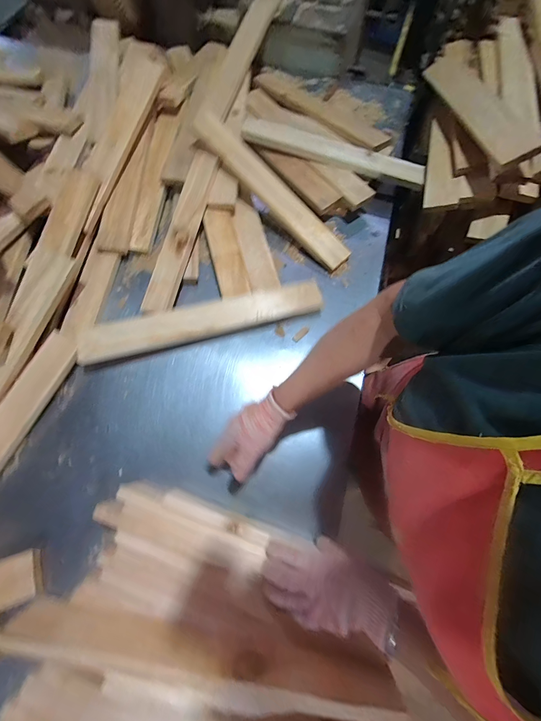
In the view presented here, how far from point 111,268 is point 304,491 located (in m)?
0.672

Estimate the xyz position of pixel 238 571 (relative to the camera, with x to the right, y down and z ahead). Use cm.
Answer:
(-5.0, 33.0, 45.4)

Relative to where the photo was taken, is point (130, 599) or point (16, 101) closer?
point (130, 599)

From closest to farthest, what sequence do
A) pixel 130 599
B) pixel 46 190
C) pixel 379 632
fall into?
pixel 379 632 < pixel 130 599 < pixel 46 190

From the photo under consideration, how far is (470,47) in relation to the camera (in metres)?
0.833

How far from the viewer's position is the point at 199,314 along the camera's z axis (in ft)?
2.025

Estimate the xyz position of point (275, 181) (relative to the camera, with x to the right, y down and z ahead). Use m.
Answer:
(0.013, -0.455, 0.736)

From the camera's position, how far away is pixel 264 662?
39.0cm

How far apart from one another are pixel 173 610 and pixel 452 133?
112.9 cm

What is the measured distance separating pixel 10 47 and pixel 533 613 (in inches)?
81.53

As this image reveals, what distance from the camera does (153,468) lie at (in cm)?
56.1

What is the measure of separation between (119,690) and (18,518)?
1.064 ft

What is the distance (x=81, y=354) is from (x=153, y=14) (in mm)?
1553

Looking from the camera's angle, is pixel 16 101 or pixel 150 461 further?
pixel 16 101

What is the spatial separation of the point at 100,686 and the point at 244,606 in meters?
0.224

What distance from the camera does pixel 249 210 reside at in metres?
0.778

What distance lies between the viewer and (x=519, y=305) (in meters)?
0.192

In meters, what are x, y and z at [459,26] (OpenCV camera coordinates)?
(1.009, -1.780, 1.546)

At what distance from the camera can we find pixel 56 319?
0.641 metres

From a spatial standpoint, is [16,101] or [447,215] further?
[16,101]

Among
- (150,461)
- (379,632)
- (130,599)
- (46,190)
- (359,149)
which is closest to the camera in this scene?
(379,632)

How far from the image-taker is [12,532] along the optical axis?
20.45 inches

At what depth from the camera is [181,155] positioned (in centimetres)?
78.4
